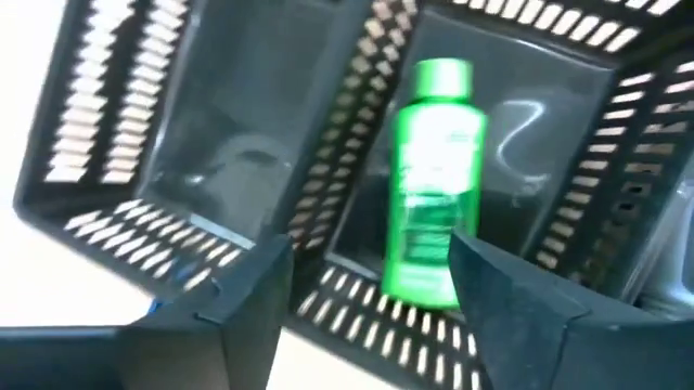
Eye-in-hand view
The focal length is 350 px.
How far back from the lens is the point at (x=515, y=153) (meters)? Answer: Close to 0.16 meters.
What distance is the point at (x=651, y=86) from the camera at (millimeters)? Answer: 128 millimeters or so.
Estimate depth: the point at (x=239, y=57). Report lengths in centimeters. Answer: It's 19 centimeters away.
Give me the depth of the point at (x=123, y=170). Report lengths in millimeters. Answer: That's 186 millimeters.
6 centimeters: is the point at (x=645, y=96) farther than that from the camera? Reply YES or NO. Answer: YES.
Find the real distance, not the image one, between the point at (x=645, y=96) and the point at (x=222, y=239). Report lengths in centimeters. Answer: I'd say 19 centimeters.
